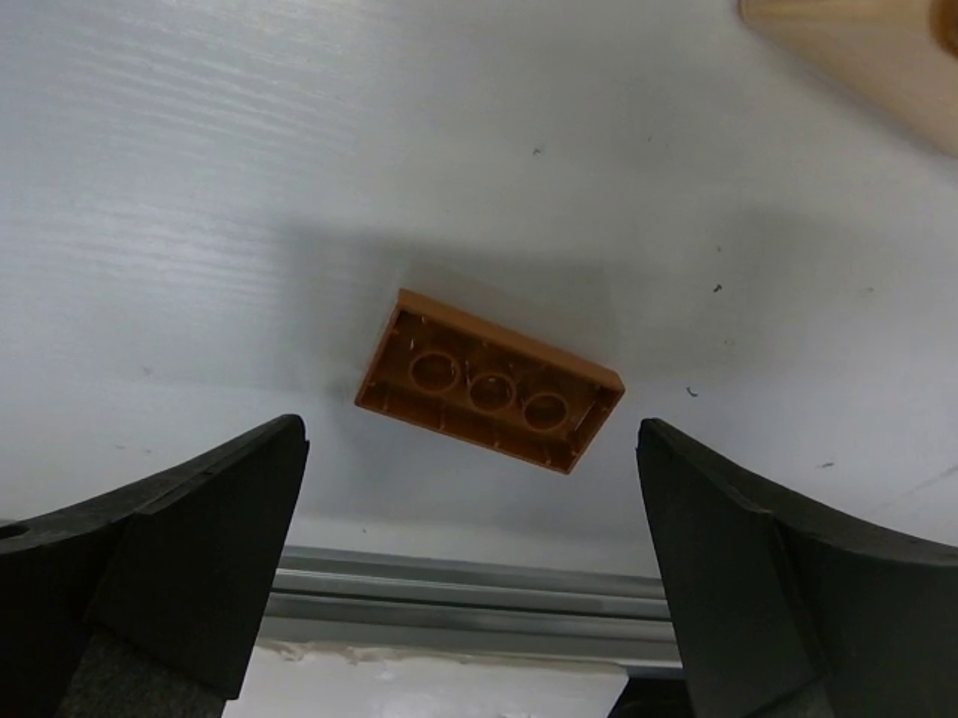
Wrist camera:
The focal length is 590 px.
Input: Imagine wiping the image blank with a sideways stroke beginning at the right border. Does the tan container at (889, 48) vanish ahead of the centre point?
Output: yes
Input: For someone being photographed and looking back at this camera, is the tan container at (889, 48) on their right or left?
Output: left
